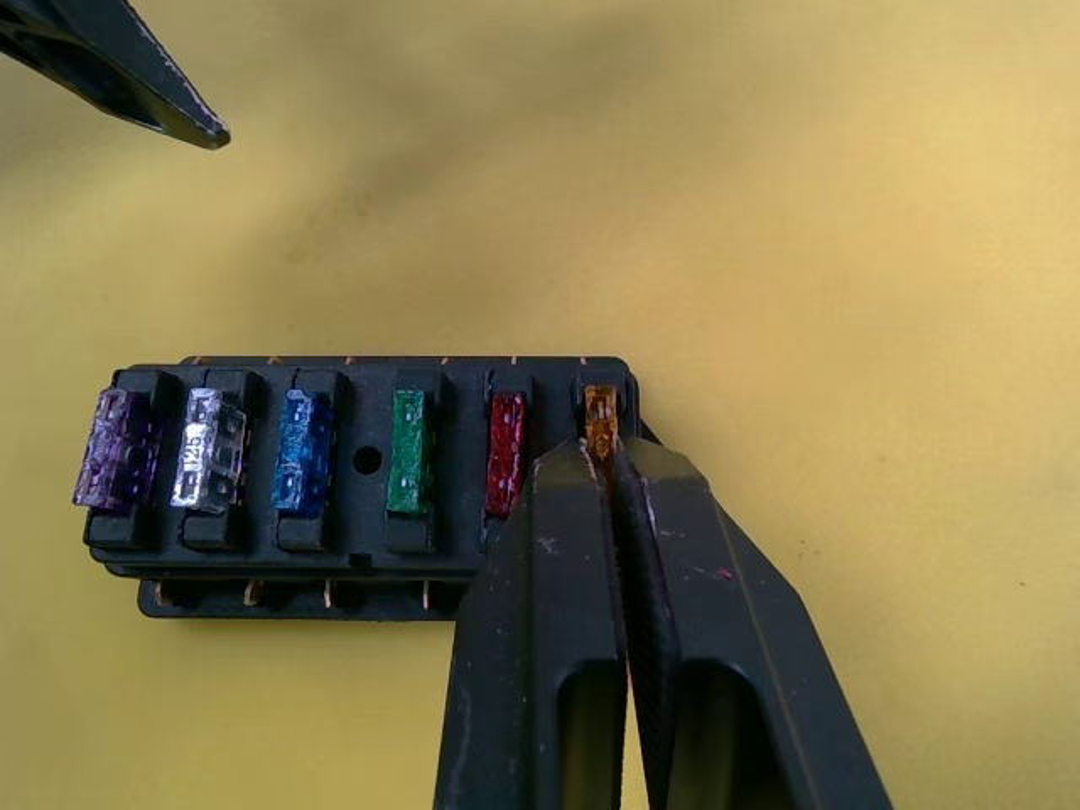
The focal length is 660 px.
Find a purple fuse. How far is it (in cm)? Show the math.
Pixel: (118, 449)
Endpoints: (107, 510), (136, 392)
Size in the image = sqrt((136 - 107)^2 + (510 - 392)^2) = 122 px
True size: about 2.2 cm
Depth = focal length * true size / size in the image = 660 * 2.2 / 122 = 11.9 cm
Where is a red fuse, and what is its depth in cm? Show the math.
Pixel: (503, 453)
Endpoints: (502, 517), (510, 392)
Size in the image = sqrt((510 - 502)^2 + (517 - 392)^2) = 125 px
True size: about 2.3 cm
Depth = focal length * true size / size in the image = 660 * 2.3 / 125 = 12.1 cm
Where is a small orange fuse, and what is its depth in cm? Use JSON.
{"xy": [599, 417], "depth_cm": 11.1}
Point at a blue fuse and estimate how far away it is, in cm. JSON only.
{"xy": [306, 449], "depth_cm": 11.8}
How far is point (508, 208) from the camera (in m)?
0.160
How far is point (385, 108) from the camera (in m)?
0.170
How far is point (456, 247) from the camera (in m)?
0.158
